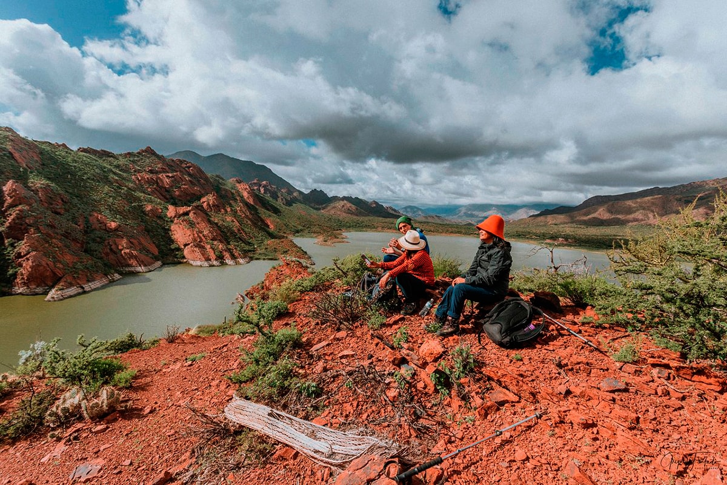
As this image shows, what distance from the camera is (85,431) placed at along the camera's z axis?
2848 millimetres

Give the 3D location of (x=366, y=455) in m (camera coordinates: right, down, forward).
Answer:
(0.02, 1.58, 1.88)

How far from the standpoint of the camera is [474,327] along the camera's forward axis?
3.65 metres

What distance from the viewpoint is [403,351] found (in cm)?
322

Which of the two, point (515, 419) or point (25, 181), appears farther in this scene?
point (25, 181)

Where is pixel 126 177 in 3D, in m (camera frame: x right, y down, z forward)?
(-33.80, -9.24, 36.03)

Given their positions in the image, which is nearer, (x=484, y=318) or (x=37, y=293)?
(x=484, y=318)

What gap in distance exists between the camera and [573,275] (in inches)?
211

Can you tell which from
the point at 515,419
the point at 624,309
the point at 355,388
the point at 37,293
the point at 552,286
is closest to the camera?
the point at 515,419

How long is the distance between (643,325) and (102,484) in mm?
5902

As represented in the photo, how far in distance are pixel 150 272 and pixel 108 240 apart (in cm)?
434

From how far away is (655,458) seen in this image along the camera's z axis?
1.77 meters

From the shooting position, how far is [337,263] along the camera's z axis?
6289mm

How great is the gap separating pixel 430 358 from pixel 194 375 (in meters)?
3.46

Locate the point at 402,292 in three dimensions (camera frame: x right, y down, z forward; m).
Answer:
(0.66, 0.83, 4.24)

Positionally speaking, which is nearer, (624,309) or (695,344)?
(695,344)

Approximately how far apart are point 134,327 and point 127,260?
50.3ft

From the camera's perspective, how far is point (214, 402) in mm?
3053

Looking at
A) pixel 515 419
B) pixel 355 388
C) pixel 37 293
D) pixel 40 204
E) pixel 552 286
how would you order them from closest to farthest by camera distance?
1. pixel 515 419
2. pixel 355 388
3. pixel 552 286
4. pixel 37 293
5. pixel 40 204

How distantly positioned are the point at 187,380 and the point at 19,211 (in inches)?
1060

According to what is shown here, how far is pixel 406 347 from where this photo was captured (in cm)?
336

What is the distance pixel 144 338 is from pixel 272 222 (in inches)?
1854

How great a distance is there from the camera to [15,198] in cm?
1888
